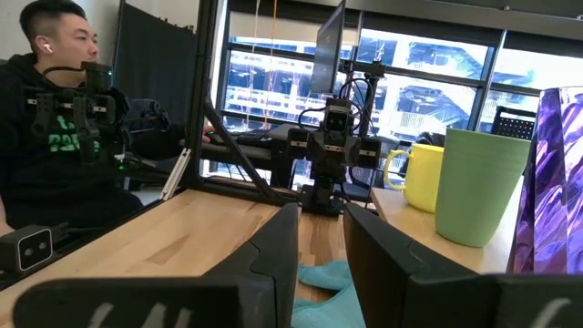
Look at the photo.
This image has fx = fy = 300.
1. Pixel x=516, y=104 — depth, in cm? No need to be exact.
About 336 centimetres from the camera.
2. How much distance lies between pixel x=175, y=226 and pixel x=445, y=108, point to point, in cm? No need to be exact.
Somewhere around 358 centimetres.
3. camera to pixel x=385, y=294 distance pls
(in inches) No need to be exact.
Roughly 3 inches.
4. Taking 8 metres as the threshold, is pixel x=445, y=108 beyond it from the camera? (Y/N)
N
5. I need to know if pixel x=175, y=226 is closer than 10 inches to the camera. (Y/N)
N
